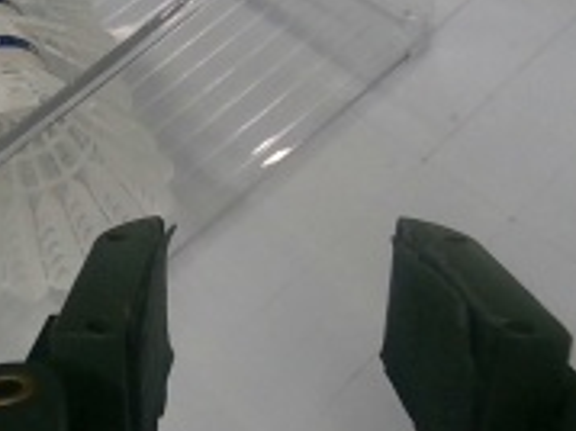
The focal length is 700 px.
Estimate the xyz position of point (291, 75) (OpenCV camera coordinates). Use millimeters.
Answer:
(0, -44, 228)

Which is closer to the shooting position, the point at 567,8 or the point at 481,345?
the point at 481,345

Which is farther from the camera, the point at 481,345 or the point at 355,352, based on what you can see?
the point at 355,352

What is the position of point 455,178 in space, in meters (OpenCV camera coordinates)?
(0.046, -0.010, 0.203)

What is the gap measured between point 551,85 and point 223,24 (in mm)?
107

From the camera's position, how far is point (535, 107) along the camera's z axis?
0.21m

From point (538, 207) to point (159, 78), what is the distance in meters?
0.12

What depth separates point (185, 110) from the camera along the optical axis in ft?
0.74

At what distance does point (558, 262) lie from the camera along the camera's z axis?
186mm

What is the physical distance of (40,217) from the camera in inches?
8.21

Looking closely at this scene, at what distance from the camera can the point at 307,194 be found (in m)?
0.21

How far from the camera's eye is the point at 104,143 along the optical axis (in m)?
0.22

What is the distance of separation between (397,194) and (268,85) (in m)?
0.06

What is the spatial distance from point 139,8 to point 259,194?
0.09 metres

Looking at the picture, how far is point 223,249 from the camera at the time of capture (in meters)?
0.20

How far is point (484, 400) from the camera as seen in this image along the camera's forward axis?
7.7 centimetres

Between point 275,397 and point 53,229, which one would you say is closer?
point 275,397
